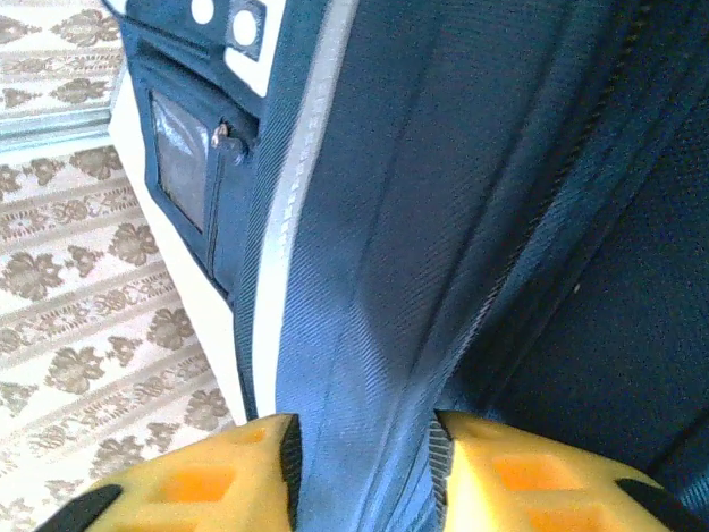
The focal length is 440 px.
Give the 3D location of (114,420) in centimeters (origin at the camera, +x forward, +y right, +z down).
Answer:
(63.0, -34.2, 22.0)

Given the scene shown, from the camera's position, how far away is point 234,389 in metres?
0.62

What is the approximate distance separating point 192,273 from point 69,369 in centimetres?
23.0

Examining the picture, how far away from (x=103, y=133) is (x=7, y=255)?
0.22 metres

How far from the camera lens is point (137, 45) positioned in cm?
28.5

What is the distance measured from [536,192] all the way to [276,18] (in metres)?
0.17

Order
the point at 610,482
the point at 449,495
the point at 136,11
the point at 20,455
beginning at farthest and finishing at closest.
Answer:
1. the point at 20,455
2. the point at 136,11
3. the point at 449,495
4. the point at 610,482

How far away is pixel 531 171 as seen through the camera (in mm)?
71

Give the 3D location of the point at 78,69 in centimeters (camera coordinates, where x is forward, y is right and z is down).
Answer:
(53.1, -33.3, -23.7)

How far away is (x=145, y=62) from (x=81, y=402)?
517 mm

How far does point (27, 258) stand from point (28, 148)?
0.498 feet

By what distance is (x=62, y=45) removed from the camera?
0.48 m

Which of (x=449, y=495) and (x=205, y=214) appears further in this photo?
(x=205, y=214)

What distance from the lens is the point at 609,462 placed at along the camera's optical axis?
6.7 cm

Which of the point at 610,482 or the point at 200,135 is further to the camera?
the point at 200,135

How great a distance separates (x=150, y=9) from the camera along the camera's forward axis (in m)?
0.25

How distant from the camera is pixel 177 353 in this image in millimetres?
692

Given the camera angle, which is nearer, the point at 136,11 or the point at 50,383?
the point at 136,11

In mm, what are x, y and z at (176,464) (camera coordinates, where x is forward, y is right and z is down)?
(71, -29, 32)

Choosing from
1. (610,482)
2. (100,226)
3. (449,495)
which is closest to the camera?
(610,482)

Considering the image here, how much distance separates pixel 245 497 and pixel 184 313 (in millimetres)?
697

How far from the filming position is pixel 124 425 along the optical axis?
0.64 m

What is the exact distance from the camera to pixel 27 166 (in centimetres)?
61.6
